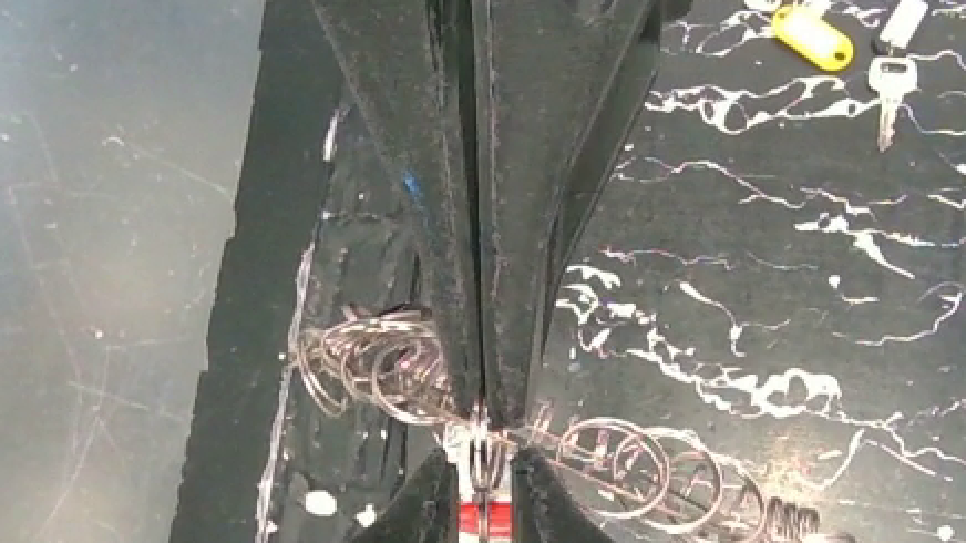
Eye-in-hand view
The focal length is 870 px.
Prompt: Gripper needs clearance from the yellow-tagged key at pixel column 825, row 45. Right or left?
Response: Left.

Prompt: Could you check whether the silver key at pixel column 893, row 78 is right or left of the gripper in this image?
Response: Right.

